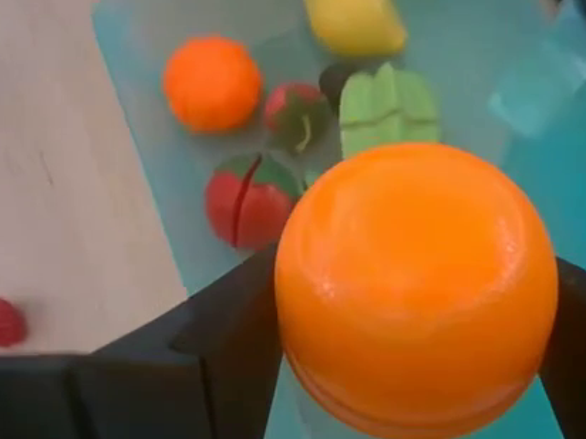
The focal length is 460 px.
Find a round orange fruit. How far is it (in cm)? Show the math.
Location: (417, 287)
Edges: (275, 292), (558, 292)
Size in pixels = 558 - 275 = 283 px
Real size ~ 5.1 cm
Depth = focal length * real size / size in pixels = 460 * 5.1 / 283 = 8.3 cm
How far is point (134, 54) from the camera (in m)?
0.284
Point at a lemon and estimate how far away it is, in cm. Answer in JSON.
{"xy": [354, 12], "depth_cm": 24.1}
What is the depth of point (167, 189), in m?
0.261
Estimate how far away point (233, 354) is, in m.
0.071
